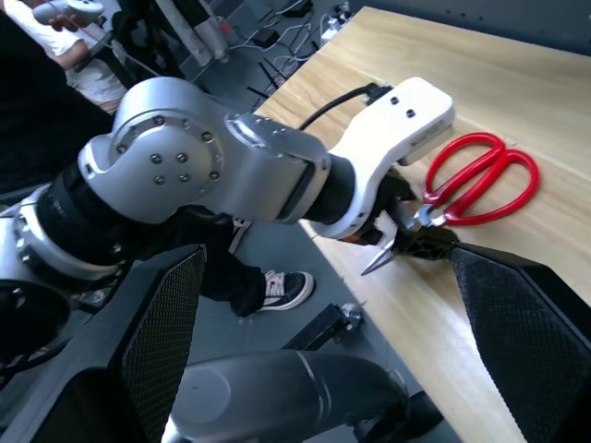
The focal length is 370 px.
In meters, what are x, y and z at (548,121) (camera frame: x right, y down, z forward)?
(0.216, -0.083, 0.301)

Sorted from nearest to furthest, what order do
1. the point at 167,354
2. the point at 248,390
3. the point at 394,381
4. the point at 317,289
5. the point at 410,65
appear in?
the point at 167,354
the point at 248,390
the point at 410,65
the point at 394,381
the point at 317,289

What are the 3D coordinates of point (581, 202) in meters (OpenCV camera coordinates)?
(0.209, -0.013, 0.259)

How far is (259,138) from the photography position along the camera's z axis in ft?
0.61

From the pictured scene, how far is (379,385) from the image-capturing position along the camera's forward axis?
19.79 inches

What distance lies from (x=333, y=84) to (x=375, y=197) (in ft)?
1.08

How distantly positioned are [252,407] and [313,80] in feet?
1.45

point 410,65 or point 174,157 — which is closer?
point 174,157

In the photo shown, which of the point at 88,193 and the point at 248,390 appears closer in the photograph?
the point at 88,193

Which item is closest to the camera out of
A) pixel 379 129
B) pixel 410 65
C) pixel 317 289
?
pixel 379 129

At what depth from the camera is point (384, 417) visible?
512mm

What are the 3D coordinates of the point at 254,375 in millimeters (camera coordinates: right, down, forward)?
(-37, 156, 365)

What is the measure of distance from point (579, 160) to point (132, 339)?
1.087 ft

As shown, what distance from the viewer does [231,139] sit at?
7.03 inches

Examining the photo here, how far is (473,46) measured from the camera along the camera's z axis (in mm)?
390

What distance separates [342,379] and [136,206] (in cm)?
35.0

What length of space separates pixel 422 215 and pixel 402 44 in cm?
31.5

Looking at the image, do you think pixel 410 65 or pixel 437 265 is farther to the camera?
pixel 410 65

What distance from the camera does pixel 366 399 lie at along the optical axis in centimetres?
46.5

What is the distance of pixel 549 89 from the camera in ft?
1.03

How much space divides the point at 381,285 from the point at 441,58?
0.901 feet

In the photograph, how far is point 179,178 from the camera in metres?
0.17

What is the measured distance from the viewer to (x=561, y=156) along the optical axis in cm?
28.1
